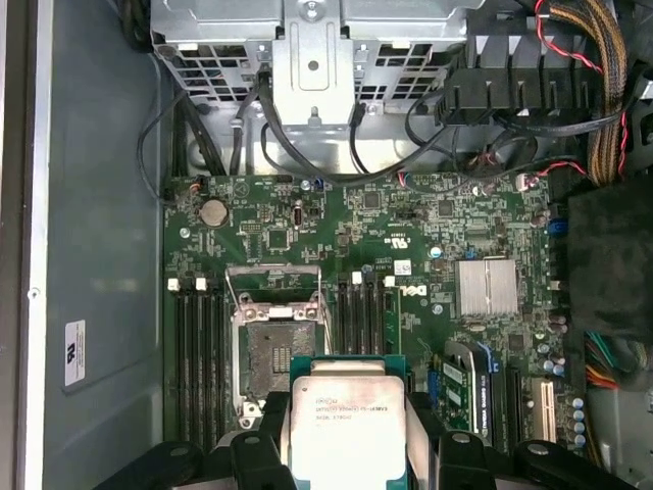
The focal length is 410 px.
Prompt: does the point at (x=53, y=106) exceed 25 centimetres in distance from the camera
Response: no

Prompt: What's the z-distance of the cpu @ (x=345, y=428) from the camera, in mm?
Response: 152 millimetres

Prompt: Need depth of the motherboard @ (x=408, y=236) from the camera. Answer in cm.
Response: 31.7 centimetres

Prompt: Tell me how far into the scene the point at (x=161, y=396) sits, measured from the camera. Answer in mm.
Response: 305 millimetres

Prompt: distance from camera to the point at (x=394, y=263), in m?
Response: 0.315 metres

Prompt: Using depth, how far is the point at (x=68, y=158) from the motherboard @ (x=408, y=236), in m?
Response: 0.228 metres

